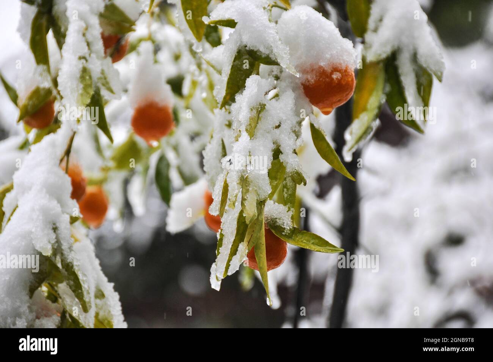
What's the minimum gripper opening that fits around the orange fruit at column 328, row 86? Measure in inches. No need to be exact. Return JSON. -> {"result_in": 2}
Depth to the orange fruit at column 328, row 86, please. Measure in inches. No need to be exact. Return JSON. -> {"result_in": 28}
